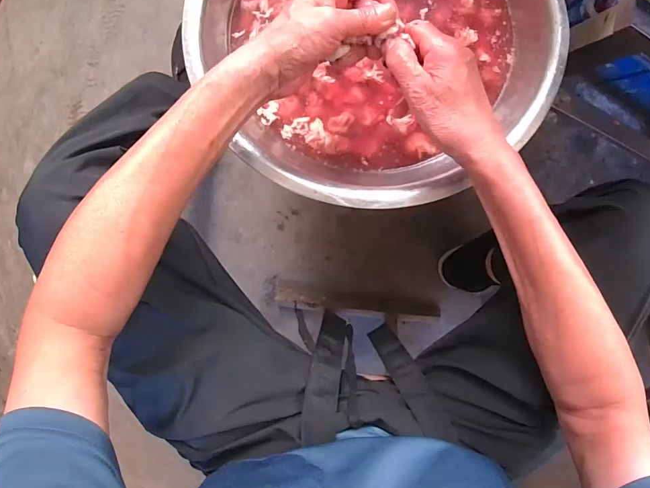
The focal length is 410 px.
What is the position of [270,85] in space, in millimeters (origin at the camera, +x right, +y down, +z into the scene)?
(-42, -112, 282)

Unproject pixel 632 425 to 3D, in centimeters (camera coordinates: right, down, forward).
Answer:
(21.1, 14.2, 21.6)

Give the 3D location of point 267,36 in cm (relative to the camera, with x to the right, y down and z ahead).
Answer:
(-4.5, -14.2, 26.1)

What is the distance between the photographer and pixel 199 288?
354mm

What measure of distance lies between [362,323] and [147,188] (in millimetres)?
515

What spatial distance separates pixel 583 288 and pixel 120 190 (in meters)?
0.328

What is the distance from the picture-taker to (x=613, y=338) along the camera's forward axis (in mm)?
248

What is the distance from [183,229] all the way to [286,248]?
1.260ft

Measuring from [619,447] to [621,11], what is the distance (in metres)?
0.318

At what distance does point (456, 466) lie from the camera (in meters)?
0.277

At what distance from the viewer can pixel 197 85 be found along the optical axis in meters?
0.260

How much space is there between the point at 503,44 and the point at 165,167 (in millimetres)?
374

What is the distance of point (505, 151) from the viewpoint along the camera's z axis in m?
0.269

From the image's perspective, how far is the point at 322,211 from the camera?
0.728 m

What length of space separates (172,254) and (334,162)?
0.618ft

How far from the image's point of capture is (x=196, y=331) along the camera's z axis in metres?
0.341

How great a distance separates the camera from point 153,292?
0.326 meters

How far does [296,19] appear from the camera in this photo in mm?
256
